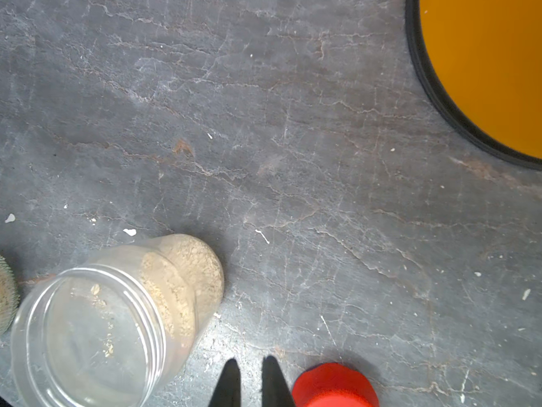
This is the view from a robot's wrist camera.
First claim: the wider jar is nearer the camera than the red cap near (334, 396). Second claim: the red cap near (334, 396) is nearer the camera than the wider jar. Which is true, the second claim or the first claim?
the first claim

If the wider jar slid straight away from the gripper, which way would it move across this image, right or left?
left

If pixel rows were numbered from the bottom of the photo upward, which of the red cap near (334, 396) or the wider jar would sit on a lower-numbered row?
the red cap

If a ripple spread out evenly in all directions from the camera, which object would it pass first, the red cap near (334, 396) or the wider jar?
the wider jar

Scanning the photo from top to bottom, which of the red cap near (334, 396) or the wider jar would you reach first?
the wider jar

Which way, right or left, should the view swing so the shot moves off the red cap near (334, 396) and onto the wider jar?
left

